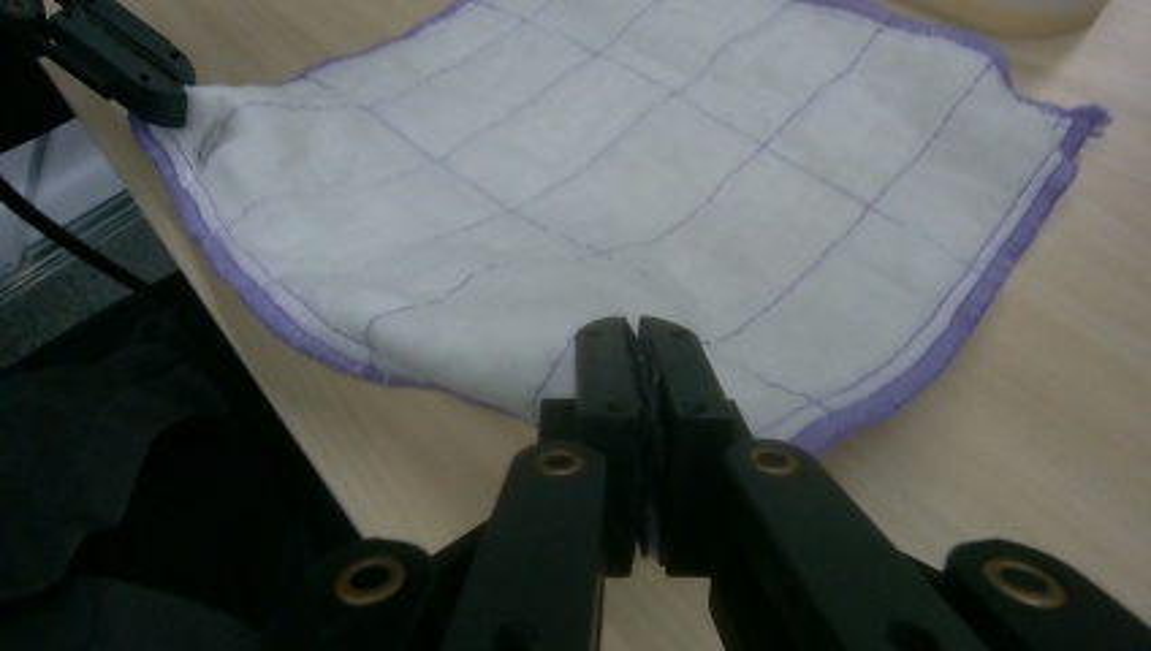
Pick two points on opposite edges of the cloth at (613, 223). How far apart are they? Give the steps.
True span: about 27.8 cm
Opposite edges: (185, 223), (1038, 223)
Span in the image = 1038 - 185 = 853 px
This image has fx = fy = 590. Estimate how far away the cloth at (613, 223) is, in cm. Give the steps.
Distance from the camera = focal length * true span / span in the image = 590 * 27.8 / 853 = 19.2 cm
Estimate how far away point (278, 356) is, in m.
0.197
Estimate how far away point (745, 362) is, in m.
0.172
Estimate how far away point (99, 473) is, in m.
0.253
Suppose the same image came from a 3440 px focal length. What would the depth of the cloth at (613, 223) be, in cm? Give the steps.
Distance from the camera = focal length * true span / span in the image = 3440 * 27.8 / 853 = 112.1 cm
